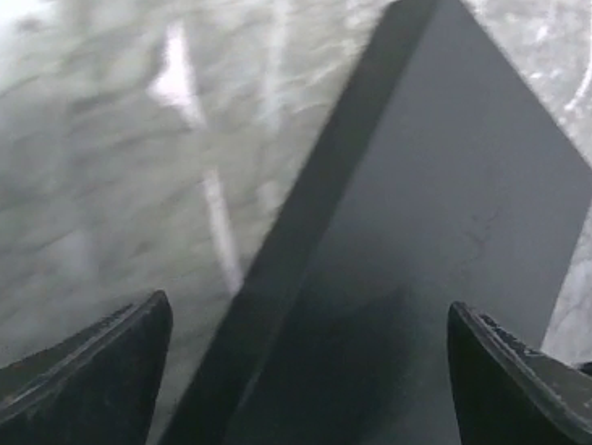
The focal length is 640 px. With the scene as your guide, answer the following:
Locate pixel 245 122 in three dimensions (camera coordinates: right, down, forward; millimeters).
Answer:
(-13, -26, 169)

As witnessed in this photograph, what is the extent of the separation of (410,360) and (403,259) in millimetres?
27

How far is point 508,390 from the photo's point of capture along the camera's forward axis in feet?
0.313

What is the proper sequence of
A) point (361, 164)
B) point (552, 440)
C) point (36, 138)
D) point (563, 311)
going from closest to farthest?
point (552, 440)
point (36, 138)
point (361, 164)
point (563, 311)

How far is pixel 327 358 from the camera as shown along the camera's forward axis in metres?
0.154

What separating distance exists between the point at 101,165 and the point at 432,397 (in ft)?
0.352

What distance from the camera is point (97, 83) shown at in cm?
14.7

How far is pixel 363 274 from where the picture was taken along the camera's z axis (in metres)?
0.160

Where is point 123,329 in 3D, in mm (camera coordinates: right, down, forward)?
(-33, 21, 124)

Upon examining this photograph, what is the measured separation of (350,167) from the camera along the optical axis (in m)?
0.161

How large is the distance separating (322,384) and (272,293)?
0.025 metres

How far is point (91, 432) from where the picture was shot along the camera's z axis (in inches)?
4.23

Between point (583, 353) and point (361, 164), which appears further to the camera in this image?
point (583, 353)

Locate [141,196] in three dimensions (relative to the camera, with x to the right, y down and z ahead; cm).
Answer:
(-3.7, -0.6, 15.3)

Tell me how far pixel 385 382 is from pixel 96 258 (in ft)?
0.260

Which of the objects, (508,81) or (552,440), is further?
(508,81)

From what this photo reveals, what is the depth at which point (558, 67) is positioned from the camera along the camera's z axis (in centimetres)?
25.3

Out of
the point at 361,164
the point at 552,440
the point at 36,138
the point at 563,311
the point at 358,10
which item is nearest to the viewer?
the point at 552,440

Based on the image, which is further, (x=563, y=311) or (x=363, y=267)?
(x=563, y=311)

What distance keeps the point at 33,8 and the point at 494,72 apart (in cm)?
12.6

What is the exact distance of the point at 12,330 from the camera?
0.137 meters

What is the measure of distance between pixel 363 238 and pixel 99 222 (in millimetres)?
63

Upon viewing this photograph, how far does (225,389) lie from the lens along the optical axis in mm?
148
